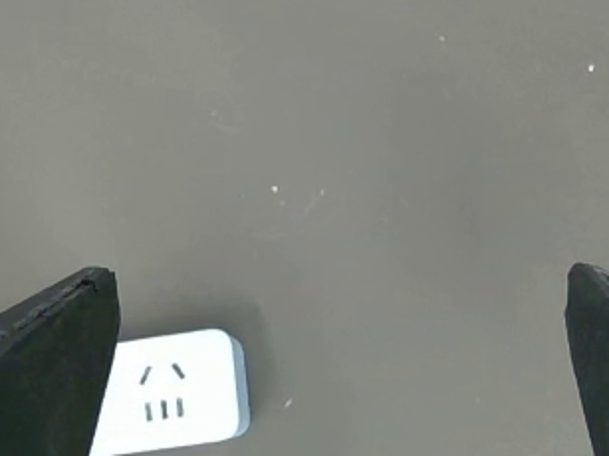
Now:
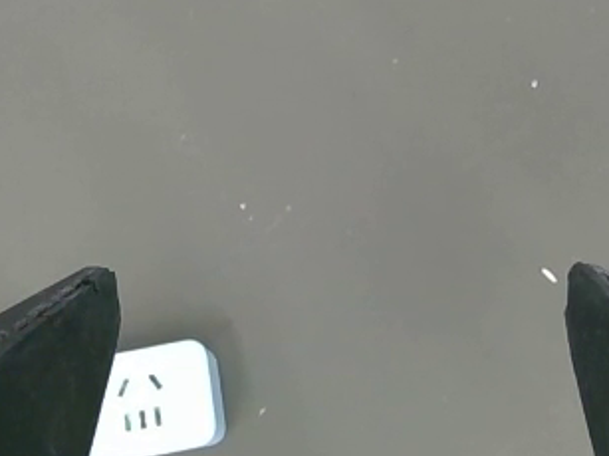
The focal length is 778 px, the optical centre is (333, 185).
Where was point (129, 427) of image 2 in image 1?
[151, 417]
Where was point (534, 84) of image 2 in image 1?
[591, 67]
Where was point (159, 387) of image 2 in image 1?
[182, 377]
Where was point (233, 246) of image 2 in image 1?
[263, 231]
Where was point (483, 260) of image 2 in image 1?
[526, 256]
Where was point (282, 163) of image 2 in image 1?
[318, 145]
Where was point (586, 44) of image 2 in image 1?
out of view
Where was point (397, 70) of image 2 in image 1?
[443, 49]
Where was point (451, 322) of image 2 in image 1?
[490, 320]
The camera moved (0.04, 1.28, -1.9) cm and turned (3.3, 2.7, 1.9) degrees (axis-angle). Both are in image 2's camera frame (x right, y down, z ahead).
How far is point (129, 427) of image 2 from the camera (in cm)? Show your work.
Match in image 1: (151, 417)
Lens distortion: small
With the camera's turn undone = (151, 417) rotated by (-3.3, -2.7, -1.9) degrees = (117, 477)
Parallax in y = 477 - 427 = 50 px
Pixels from centre = 477 - 185 = 292 px
Depth = (focal length · move down - pixels from centre · move ahead) / parallax = (778 · 1.28 - 292 · (-1.9)) / 50 = (995.84 - (-554.8)) / 50 = 1550.64 / 50 = 31.0 cm
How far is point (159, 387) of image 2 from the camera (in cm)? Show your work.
Match in image 1: (182, 377)
Lens distortion: small
With the camera's turn undone = (182, 377) rotated by (-3.3, -2.7, -1.9) degrees = (148, 433)
Parallax in y = 433 - 387 = 46 px
Pixels from centre = 433 - 185 = 248 px
Depth = (focal length · move down - pixels from centre · move ahead) / parallax = (778 · 1.28 - 248 · (-1.9)) / 46 = (995.84 - (-471.2)) / 46 = 1467.04 / 46 = 31.9 cm
